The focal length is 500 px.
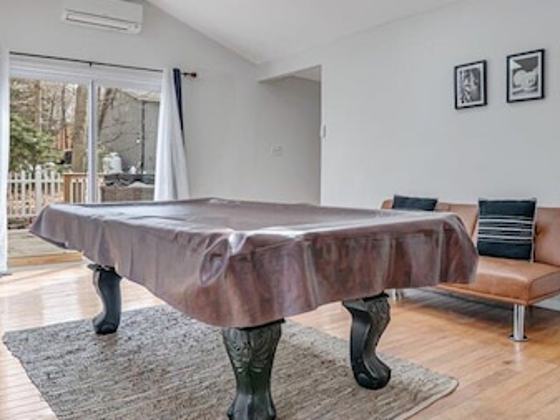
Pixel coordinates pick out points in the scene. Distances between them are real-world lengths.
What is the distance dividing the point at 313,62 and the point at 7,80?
128 inches

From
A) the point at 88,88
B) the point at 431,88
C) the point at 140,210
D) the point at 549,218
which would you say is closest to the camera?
the point at 140,210

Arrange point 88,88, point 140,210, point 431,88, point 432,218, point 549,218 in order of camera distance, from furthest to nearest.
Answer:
1. point 88,88
2. point 431,88
3. point 549,218
4. point 140,210
5. point 432,218

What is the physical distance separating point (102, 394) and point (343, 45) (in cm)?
424

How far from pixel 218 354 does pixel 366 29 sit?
12.0 ft

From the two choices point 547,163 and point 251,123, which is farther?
point 251,123

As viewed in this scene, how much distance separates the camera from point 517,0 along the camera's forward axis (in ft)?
12.0

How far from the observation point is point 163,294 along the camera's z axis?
178 cm

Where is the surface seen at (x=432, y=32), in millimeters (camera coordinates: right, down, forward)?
(1397, -1624, 4330)

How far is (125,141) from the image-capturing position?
6009 millimetres

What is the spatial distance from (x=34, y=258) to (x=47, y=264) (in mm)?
149

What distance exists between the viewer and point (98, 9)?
525cm

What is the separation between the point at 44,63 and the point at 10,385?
12.9 ft

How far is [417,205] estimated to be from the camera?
13.6 ft

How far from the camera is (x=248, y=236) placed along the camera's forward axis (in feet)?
5.11

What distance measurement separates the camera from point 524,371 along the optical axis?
2.50 m

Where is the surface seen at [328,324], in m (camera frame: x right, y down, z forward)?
(0.32, 0.73, 3.31)

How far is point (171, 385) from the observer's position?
239cm

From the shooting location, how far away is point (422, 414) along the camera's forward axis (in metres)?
2.08

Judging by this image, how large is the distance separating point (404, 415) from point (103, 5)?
5029 millimetres

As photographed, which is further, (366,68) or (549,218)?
(366,68)

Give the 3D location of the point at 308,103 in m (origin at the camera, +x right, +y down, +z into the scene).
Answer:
(0.43, -1.61, 7.30)

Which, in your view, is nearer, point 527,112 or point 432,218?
point 432,218
